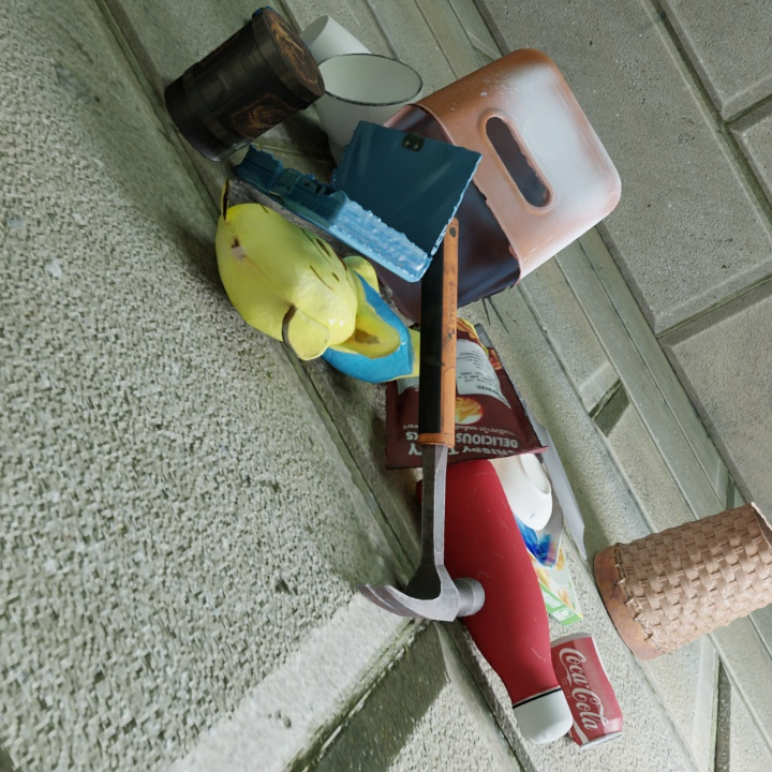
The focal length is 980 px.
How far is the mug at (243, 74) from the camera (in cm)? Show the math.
Opposite edges: (185, 138), (303, 41)
True size ~ 13.0 cm
Size in pixels = sqrt((303 - 185)**2 + (138 - 41)**2) = 153 px
Depth = focal length * true size / size in pixels = 980 * 13.0 / 153 = 83.3 cm
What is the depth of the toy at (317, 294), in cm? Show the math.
Opposite edges: (214, 242), (419, 357)
True size ~ 18.6 cm
Size in pixels = sqrt((419 - 214)**2 + (357 - 242)**2) = 235 px
Depth = focal length * true size / size in pixels = 980 * 18.6 / 235 = 77.6 cm
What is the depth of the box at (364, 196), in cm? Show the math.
Opposite edges: (248, 148), (440, 244)
True size ~ 17.2 cm
Size in pixels = sqrt((440 - 248)**2 + (244 - 148)**2) = 215 px
Depth = focal length * true size / size in pixels = 980 * 17.2 / 215 = 78.4 cm
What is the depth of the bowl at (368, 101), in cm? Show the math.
Opposite edges: (317, 100), (416, 100)
True size ~ 10.5 cm
Size in pixels = 416 - 317 = 99 px
Depth = focal length * true size / size in pixels = 980 * 10.5 / 99 = 103.9 cm
